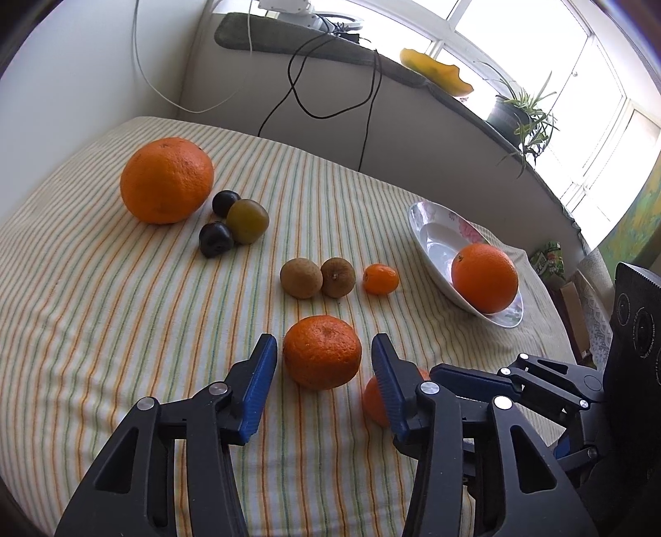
**Would a 4.5 cm slot accommodate the tiny mandarin widthwise? Yes or no?**
Yes.

**Compare the depth of the plate and the tiny mandarin. Which is farther? Answer in a sentence.**
Given the plate and the tiny mandarin, the farther one from the lens is the plate.

